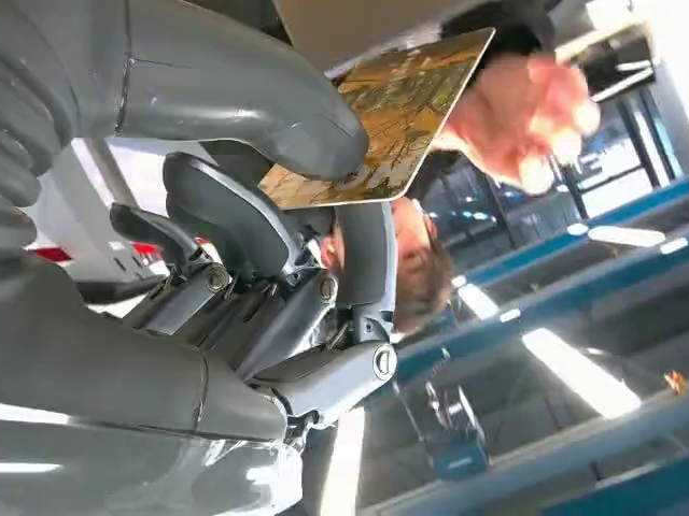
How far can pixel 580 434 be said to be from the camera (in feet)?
7.607

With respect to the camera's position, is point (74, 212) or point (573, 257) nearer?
point (74, 212)

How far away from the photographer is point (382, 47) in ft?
1.008

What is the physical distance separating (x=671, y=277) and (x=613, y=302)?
53.8 cm

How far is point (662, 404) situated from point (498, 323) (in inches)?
76.61

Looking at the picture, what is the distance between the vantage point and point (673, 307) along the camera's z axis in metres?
3.722

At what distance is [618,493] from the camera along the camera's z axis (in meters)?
1.974

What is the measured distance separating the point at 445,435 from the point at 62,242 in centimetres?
181.4

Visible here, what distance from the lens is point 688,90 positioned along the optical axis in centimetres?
461.3

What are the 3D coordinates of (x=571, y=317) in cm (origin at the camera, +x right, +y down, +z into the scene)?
(207.9, 54.9, 420.4)

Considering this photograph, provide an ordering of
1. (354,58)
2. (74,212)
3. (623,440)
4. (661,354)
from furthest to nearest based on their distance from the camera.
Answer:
1. (661,354)
2. (623,440)
3. (74,212)
4. (354,58)

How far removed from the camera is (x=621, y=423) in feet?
7.464

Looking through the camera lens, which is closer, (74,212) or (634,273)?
(74,212)

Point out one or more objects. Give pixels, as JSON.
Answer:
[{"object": "card", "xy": [383, 108]}]

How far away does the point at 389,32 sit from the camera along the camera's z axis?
0.306 m

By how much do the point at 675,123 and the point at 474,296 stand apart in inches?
108.86

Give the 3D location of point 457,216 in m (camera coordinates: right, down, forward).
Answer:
(1.272, -0.468, 5.247)

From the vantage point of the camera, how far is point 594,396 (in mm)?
2582
